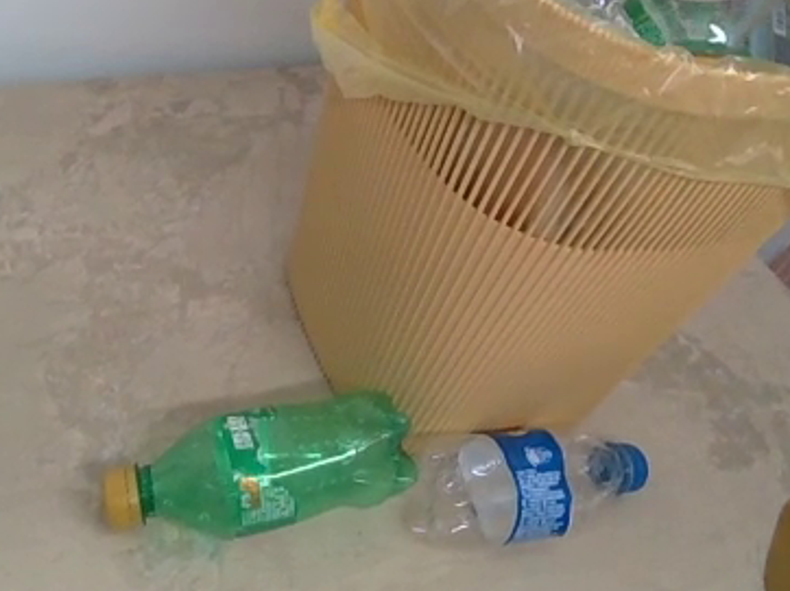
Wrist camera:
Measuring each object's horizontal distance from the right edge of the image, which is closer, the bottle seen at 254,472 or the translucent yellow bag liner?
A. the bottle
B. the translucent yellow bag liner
B
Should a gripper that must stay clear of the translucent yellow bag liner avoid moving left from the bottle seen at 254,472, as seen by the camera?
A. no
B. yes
A
